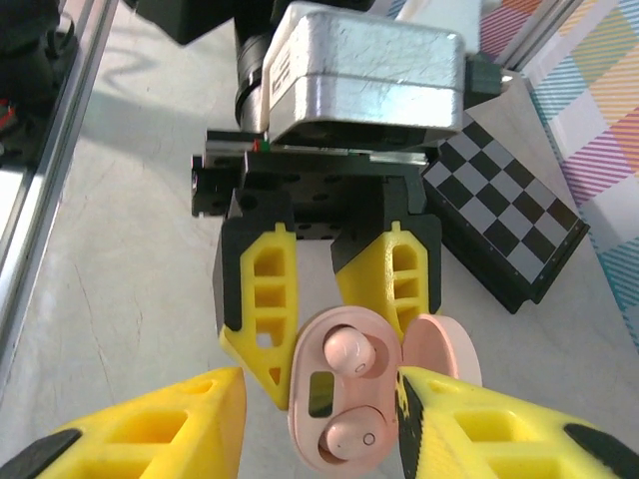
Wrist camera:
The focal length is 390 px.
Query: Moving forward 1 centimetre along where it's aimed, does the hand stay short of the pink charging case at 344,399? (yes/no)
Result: yes
